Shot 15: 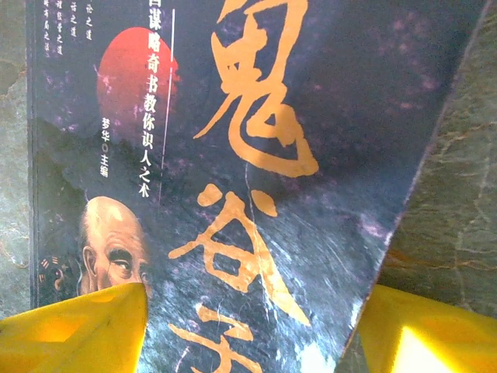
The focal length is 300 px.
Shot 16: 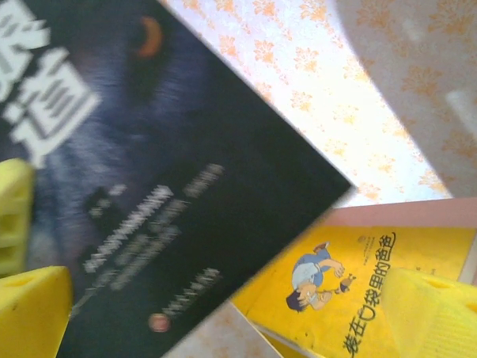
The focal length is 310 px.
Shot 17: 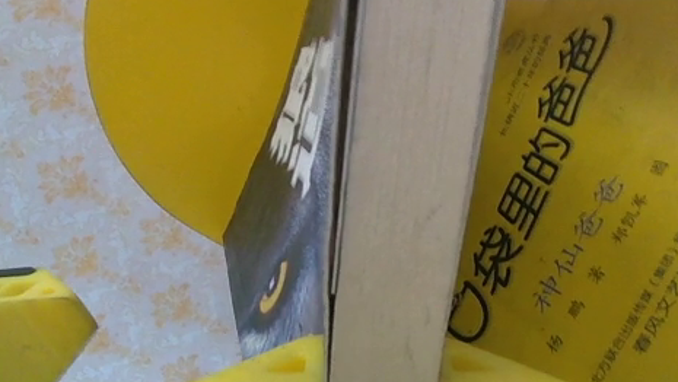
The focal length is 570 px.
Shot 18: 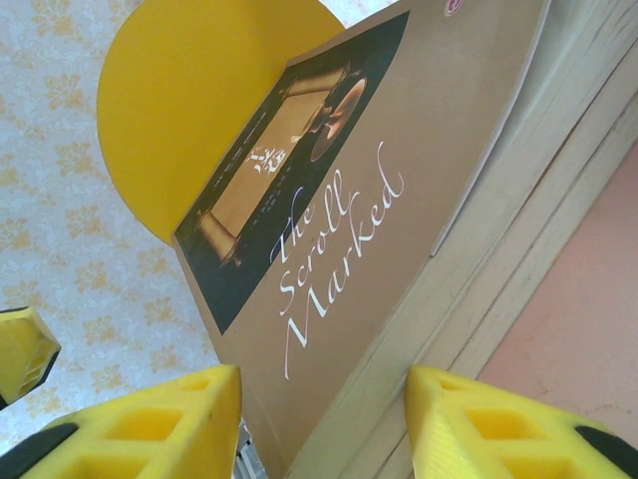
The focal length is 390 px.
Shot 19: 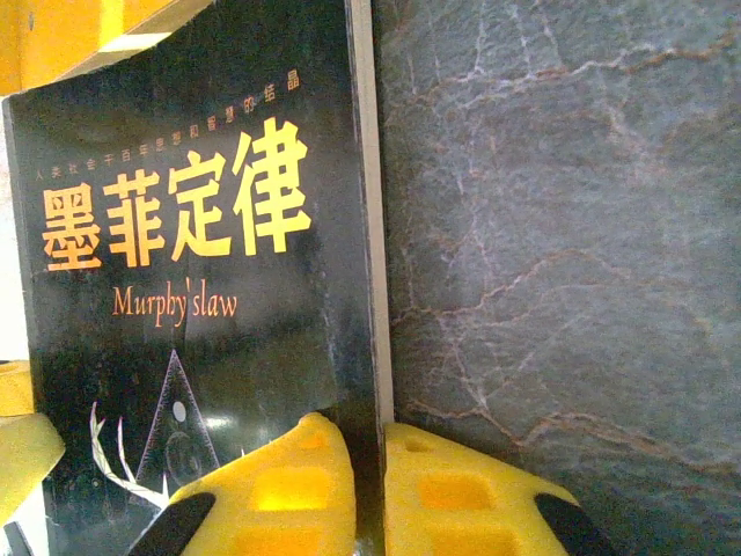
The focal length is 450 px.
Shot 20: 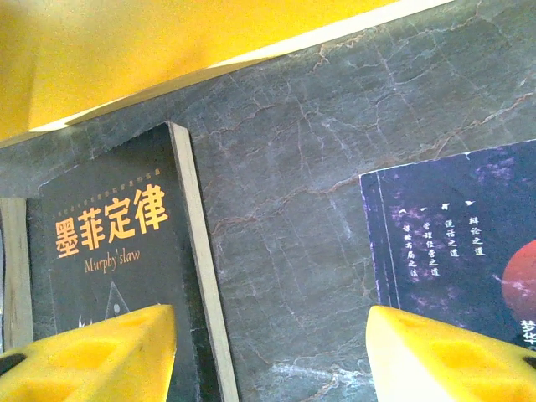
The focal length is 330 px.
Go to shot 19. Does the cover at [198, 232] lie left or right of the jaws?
left
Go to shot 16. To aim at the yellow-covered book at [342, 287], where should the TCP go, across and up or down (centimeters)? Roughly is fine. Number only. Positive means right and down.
(11, 16)
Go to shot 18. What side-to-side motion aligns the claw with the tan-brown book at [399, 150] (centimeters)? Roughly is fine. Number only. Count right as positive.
2
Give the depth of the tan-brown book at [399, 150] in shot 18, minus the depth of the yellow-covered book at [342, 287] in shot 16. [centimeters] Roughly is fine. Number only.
-19
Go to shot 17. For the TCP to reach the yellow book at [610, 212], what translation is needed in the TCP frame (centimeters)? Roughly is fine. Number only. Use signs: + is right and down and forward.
(5, -1, 4)
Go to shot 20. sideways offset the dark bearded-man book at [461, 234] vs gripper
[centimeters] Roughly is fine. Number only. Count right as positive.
7
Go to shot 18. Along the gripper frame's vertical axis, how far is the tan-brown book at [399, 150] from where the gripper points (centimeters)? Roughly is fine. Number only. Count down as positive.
-5
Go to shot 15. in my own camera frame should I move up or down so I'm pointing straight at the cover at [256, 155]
up
